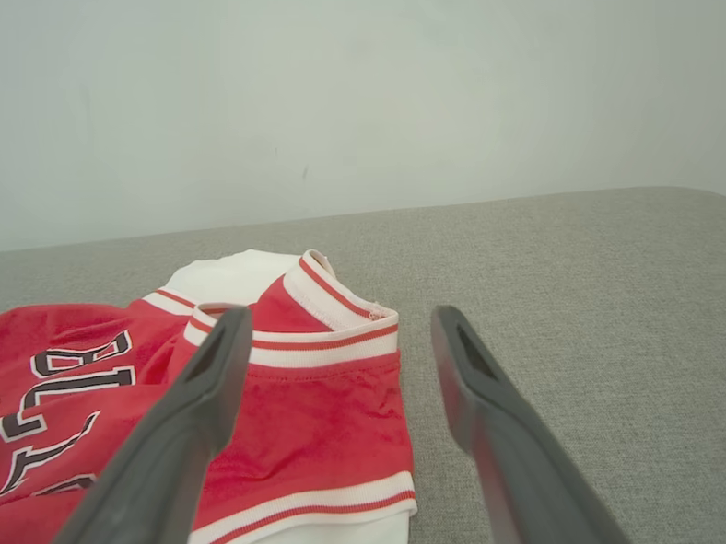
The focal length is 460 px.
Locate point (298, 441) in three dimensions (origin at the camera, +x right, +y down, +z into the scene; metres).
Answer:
(-0.029, 0.078, 0.206)

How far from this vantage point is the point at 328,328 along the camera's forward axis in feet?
0.709

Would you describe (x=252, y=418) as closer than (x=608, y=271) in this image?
Yes

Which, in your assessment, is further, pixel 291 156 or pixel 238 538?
pixel 291 156

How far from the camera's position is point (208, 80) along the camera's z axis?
53.4 centimetres

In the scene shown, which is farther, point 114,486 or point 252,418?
point 252,418

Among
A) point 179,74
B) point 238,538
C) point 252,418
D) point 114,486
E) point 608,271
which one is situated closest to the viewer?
point 114,486

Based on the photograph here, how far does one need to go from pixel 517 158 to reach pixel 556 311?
0.336 meters

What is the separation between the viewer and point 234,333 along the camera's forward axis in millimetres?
94

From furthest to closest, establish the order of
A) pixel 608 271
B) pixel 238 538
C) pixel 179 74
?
pixel 179 74 → pixel 608 271 → pixel 238 538

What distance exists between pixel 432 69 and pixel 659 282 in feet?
1.133

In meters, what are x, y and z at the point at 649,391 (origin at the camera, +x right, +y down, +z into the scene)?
(0.144, 0.060, 0.226)

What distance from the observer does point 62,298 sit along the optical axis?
0.360 metres

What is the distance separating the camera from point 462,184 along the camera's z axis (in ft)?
1.921

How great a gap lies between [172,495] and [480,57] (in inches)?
21.56

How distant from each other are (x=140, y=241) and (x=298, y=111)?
0.791ft

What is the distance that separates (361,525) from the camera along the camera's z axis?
182 mm

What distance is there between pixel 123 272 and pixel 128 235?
0.952 feet

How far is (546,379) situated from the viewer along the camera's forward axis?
0.238 meters

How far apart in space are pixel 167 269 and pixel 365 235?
6.88 inches

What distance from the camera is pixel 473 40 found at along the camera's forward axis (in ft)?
1.645

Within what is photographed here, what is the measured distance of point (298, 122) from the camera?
21.90 inches

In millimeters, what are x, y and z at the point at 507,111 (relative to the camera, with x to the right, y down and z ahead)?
(171, -191, 538)
